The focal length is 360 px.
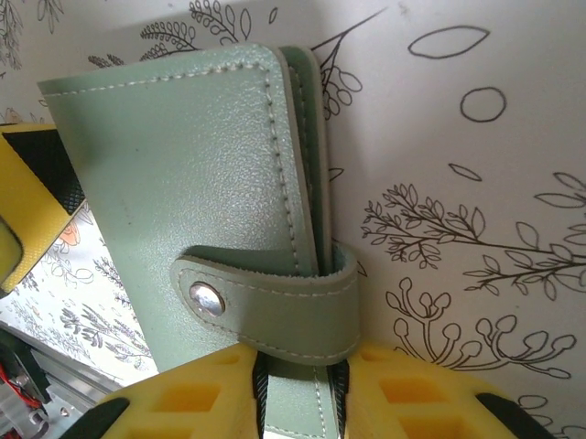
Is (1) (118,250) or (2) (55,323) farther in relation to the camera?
(2) (55,323)

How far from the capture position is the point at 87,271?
0.552ft

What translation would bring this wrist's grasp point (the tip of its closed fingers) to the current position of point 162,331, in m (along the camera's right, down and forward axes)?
(-0.042, -0.002, 0.015)

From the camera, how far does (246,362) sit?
7.7 cm

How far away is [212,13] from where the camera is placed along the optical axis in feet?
0.244

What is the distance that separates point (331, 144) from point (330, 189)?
0.033ft

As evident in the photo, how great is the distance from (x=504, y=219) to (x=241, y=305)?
5.5 cm

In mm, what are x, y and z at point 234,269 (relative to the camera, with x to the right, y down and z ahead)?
(-13, 11, 78)

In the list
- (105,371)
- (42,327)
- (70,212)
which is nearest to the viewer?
(70,212)

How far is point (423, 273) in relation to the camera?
0.074 meters

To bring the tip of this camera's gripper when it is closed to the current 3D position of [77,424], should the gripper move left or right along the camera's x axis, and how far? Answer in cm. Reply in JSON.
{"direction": "left", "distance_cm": 3.6}

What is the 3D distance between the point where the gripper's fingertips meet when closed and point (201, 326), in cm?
2.7

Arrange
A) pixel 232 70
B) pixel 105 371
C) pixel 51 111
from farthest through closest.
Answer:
pixel 105 371
pixel 51 111
pixel 232 70

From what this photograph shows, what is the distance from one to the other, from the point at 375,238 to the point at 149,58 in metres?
0.071

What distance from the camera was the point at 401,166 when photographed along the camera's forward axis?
0.067 meters

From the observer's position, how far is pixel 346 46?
2.48 inches

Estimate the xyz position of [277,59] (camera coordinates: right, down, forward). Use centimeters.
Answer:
(-0.3, -2.6, 5.7)

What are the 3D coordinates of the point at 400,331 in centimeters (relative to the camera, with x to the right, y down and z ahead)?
(2.5, 2.7, 8.4)

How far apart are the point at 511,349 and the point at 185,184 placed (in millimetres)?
75

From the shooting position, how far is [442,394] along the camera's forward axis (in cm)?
6.6

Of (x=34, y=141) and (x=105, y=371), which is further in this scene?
(x=105, y=371)

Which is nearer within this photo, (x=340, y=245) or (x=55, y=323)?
(x=340, y=245)

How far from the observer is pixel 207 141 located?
2.68 inches

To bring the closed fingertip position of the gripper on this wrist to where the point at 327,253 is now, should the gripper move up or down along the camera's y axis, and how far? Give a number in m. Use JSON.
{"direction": "up", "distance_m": 0.028}

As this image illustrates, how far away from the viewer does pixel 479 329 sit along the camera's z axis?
0.240ft

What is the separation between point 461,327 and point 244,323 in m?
0.047
